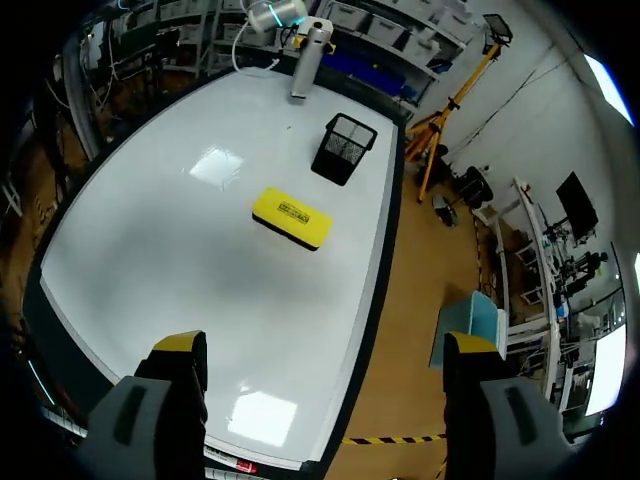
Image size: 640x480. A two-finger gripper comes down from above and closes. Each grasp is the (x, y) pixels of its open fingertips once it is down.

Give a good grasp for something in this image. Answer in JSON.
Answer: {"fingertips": [[324, 129], [369, 153]]}

